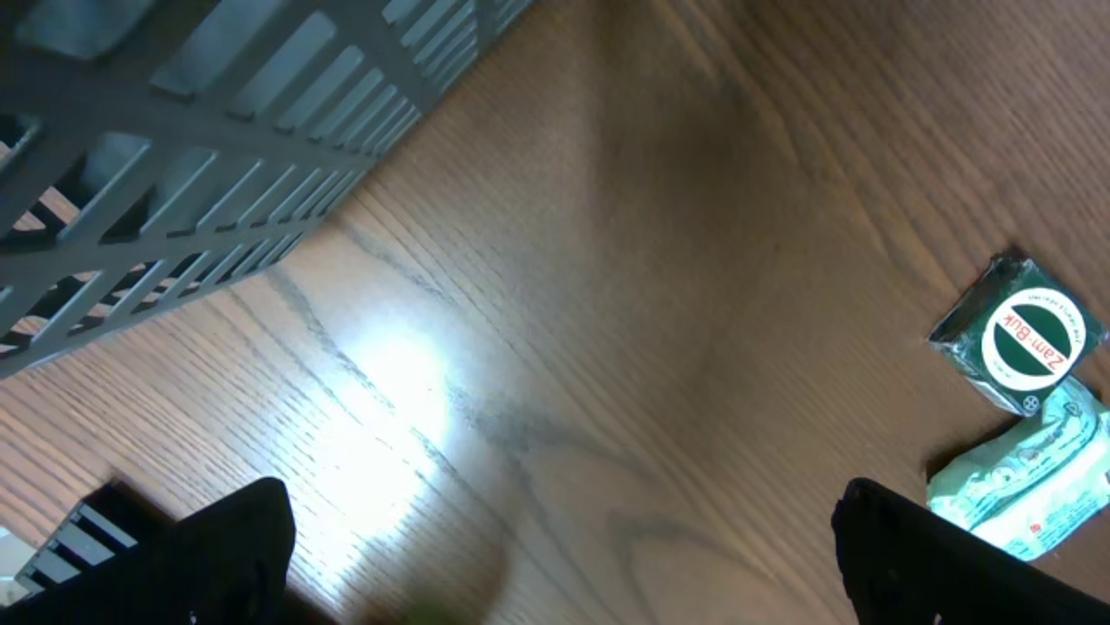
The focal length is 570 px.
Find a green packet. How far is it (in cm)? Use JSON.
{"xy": [1015, 335], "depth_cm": 29.8}
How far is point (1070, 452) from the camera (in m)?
0.30
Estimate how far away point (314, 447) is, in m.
0.32
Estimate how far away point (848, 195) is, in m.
0.31
